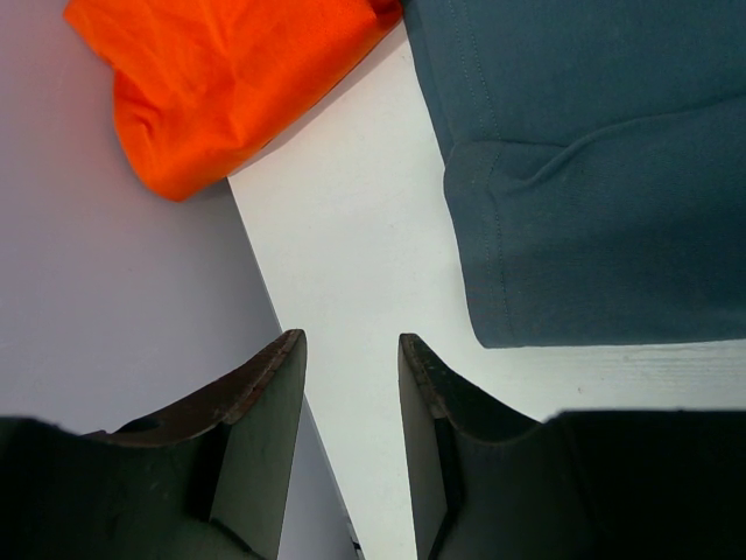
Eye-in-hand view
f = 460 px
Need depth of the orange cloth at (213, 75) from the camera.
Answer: 0.28 meters.
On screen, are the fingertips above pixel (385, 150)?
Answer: No.
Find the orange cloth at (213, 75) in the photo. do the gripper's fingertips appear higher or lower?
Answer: Lower.
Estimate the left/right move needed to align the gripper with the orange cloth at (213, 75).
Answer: Left 0.09 meters.
